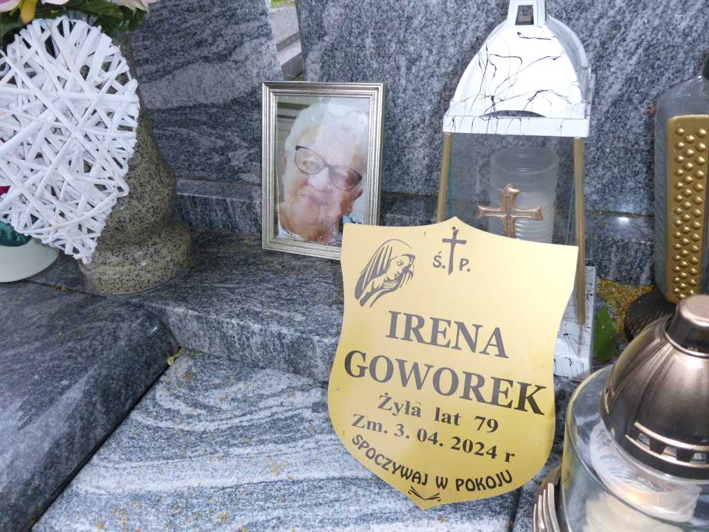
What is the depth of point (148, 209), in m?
0.581
